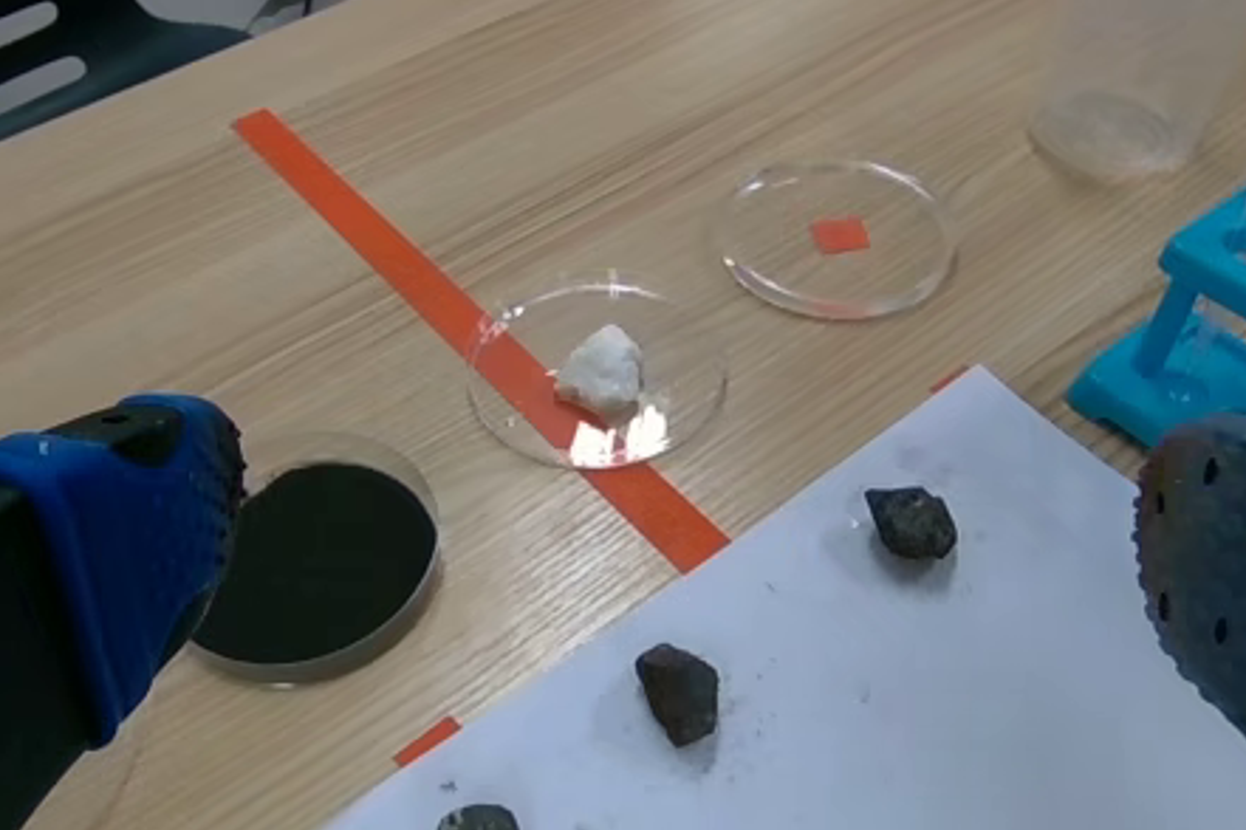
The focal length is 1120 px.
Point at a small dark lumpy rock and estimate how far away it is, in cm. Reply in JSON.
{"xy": [676, 678], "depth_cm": 29.7}
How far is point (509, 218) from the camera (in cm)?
45.8
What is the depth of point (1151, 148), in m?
0.45
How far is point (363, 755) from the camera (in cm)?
30.8
